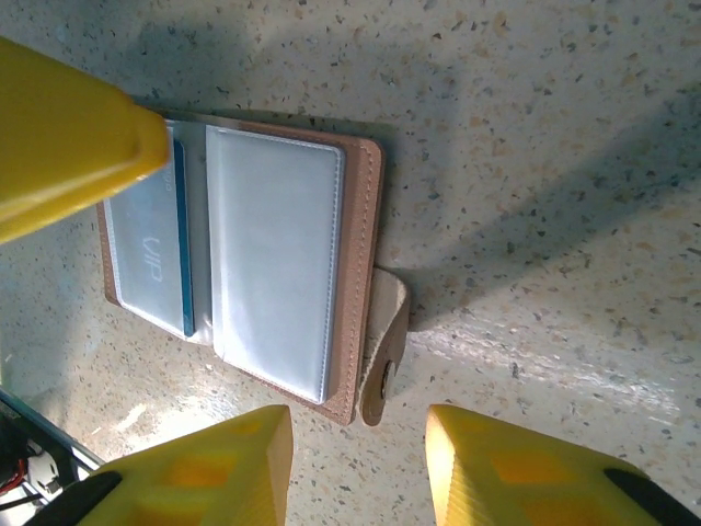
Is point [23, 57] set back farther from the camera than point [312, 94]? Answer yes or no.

No.

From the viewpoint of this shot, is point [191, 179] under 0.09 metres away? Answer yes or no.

No.

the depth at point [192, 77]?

It's roughly 0.16 metres from the lens.

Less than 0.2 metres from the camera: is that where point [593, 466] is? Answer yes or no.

Yes.

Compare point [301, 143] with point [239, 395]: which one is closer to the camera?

Point [301, 143], it seems.

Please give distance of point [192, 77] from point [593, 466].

The distance is about 0.17 metres.

